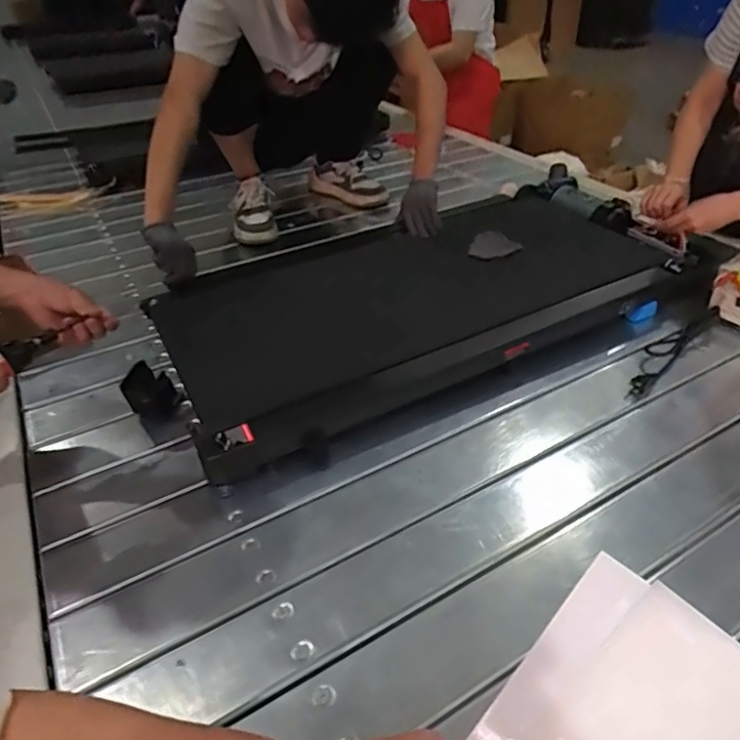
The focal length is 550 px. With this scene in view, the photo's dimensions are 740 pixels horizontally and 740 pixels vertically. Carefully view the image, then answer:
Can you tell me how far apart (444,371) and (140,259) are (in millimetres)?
866

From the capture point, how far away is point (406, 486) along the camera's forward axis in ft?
2.505

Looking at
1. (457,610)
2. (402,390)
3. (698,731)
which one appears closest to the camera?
(698,731)

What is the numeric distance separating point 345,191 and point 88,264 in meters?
0.740

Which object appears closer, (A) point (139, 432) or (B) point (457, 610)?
(B) point (457, 610)

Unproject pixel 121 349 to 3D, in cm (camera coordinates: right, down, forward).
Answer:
(-46.9, -4.0, 104.0)

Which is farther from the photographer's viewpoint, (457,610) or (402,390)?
(402,390)

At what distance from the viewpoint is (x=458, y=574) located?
647 mm

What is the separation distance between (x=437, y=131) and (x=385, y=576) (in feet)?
3.705

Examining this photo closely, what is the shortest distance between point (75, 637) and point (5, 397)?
18.37 inches

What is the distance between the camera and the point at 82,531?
71.3 centimetres

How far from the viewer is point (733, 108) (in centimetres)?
123.4

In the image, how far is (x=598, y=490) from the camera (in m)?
0.749

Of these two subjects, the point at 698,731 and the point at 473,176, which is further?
the point at 473,176

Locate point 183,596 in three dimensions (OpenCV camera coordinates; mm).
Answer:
(-218, 263, 642)

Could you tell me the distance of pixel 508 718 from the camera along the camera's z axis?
0.265 meters

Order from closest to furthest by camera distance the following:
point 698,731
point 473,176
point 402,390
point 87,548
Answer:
point 698,731
point 87,548
point 402,390
point 473,176

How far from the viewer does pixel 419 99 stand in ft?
4.299

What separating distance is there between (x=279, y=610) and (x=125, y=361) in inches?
22.97

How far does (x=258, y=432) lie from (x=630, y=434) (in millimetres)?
557

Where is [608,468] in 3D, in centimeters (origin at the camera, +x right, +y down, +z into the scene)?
(33.8, 13.9, 78.1)

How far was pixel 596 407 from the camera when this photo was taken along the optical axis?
2.921ft

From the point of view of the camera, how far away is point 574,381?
0.944 metres
